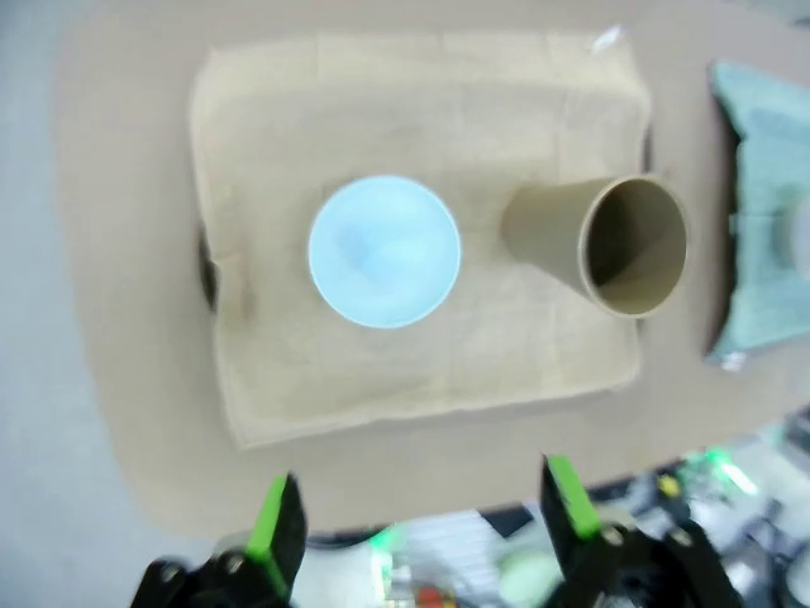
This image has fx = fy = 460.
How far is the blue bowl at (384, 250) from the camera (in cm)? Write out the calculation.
Physical size ≈ 11.5 cm
Edges: (384, 175), (384, 328)
Size in pixels = 328 - 175 = 153 px
Distance = focal length × physical size / size in pixels = 460 × 11.5 / 153 = 34.6 cm
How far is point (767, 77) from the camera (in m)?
0.390
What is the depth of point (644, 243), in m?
0.288
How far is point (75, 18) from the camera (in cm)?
29.8
